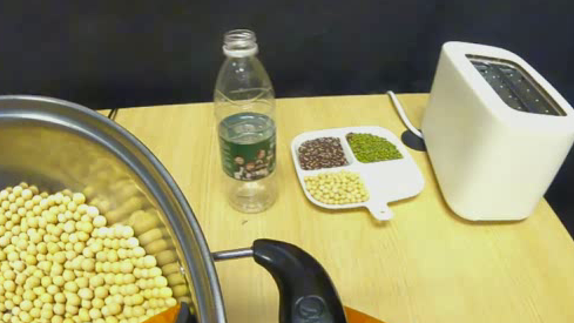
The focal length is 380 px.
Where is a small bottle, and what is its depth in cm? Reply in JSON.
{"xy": [244, 91], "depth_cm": 33.9}
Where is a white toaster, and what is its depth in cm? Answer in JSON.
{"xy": [500, 126], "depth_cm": 30.5}
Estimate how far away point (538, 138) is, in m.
0.293
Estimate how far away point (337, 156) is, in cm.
49.0
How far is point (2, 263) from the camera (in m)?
0.177
